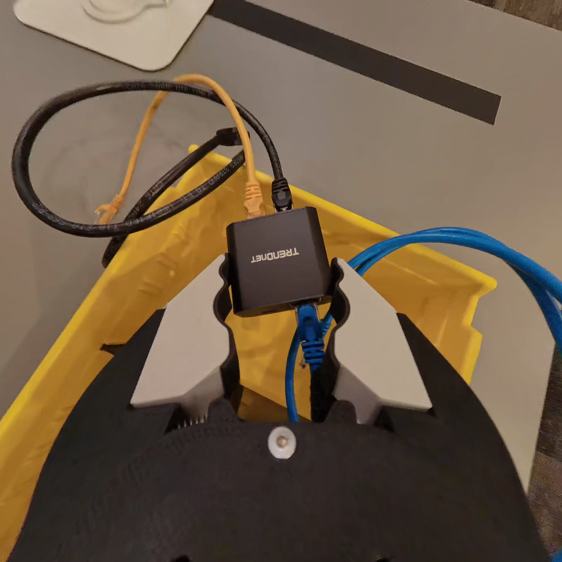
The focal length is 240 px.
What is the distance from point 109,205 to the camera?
252 millimetres

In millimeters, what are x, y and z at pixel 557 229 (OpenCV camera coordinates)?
(307, -58, 262)

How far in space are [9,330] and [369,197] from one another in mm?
389

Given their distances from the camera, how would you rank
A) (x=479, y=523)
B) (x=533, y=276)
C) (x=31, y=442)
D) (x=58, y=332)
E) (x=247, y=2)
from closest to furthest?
(x=479, y=523)
(x=533, y=276)
(x=31, y=442)
(x=58, y=332)
(x=247, y=2)

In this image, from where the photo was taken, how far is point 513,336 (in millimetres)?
236

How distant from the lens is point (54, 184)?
0.261m

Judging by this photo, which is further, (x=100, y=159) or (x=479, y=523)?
(x=100, y=159)

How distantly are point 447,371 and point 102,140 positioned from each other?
14.92 inches

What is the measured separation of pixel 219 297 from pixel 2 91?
43.2 cm

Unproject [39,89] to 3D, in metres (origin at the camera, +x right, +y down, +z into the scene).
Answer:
(-0.294, -0.233, 0.287)

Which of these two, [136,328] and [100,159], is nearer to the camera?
[136,328]

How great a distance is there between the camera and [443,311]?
0.166 metres

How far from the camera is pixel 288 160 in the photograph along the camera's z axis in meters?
0.274

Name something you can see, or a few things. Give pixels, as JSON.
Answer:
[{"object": "looped blue ethernet cable", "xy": [486, 246]}]

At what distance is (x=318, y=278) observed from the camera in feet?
0.380

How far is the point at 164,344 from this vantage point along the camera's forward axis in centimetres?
7.6

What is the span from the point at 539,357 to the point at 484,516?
29.3 cm

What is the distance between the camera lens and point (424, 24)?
1.056ft
